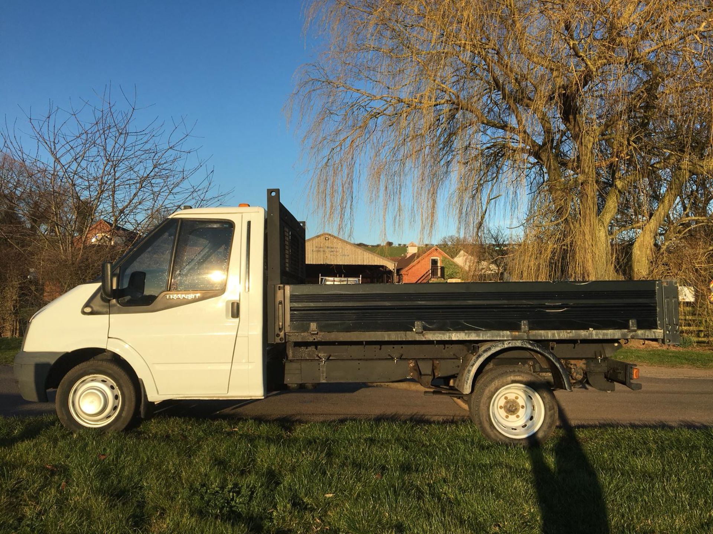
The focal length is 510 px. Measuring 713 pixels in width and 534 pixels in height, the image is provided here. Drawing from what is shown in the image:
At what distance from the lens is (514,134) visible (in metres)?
8.34

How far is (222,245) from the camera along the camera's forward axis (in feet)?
16.6

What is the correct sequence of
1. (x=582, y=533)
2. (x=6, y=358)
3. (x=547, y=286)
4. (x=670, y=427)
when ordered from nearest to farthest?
(x=582, y=533) → (x=547, y=286) → (x=670, y=427) → (x=6, y=358)

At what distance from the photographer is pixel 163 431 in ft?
16.9

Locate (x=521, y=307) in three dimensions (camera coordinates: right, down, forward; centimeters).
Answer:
(157, 38, 488)

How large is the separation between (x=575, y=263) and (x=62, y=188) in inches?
428

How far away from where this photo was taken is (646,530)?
10.5 feet

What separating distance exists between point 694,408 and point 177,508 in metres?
7.02

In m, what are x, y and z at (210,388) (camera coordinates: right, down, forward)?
(-1.42, 1.18, 4.98)

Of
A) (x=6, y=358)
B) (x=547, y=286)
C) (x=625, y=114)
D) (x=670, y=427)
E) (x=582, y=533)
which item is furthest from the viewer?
(x=6, y=358)

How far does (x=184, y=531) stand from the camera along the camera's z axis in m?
3.12

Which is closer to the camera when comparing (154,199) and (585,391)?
(585,391)

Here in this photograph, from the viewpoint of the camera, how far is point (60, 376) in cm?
532

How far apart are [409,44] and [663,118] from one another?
14.4ft

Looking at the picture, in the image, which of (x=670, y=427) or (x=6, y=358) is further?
(x=6, y=358)

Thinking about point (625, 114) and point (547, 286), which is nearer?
point (547, 286)

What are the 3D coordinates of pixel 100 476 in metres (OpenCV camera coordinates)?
(-1.93, 1.59, 3.87)

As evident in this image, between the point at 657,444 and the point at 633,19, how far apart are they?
642cm

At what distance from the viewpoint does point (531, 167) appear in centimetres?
884

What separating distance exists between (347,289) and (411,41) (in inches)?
209

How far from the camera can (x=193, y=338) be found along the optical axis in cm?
492

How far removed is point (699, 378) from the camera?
32.7 ft

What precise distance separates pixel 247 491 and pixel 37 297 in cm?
1454
